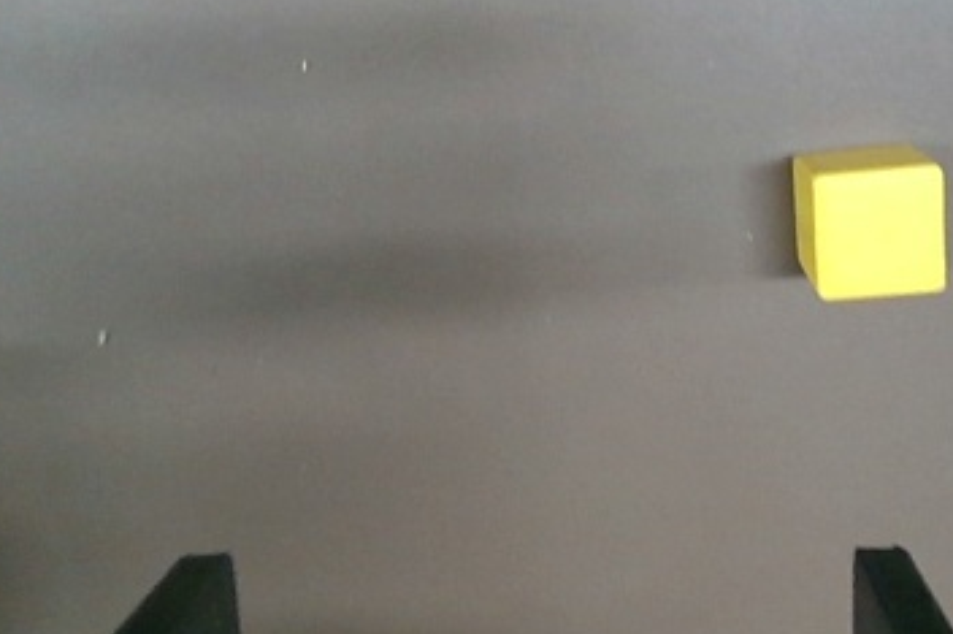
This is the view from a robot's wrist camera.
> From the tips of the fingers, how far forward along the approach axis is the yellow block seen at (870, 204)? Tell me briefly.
Roughly 9.3 inches ahead of the tips.
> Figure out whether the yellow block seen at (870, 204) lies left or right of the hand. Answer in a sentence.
Pretty sure it's right.
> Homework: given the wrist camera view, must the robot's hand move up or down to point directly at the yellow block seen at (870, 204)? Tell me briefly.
Up, toward the yellow block seen at (870, 204).
